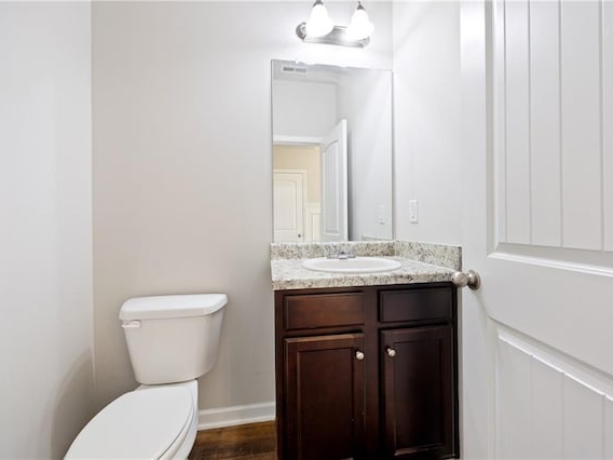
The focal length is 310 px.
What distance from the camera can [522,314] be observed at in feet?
2.21

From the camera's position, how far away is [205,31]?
1.69 meters

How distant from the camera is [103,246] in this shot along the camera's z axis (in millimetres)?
1626

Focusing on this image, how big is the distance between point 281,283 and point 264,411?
1034 millimetres

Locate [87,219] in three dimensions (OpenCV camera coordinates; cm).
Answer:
(-109, -5, 158)

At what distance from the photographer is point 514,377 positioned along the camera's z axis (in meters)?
0.71

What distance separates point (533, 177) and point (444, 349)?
0.82 metres

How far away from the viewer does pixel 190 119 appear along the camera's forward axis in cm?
168

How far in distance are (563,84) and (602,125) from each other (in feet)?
0.40

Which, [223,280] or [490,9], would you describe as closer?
[490,9]

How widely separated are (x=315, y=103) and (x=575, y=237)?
1.51 metres

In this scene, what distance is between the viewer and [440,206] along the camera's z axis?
139 centimetres

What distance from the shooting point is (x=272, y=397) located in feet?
5.74

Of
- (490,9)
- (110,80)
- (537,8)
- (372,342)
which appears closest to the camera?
(537,8)

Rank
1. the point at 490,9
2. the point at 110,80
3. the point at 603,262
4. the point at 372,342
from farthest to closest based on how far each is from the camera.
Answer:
the point at 110,80, the point at 372,342, the point at 490,9, the point at 603,262

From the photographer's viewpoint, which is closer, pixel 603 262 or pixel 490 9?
pixel 603 262

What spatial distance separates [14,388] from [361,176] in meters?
1.75

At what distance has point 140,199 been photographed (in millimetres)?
1647

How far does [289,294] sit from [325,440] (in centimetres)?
56

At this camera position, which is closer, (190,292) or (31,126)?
(31,126)

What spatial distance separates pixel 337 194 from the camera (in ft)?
6.04

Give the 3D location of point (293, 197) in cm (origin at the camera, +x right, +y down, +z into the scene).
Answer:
(-7, -19, 177)

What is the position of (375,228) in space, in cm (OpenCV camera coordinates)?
(41, -1, 184)
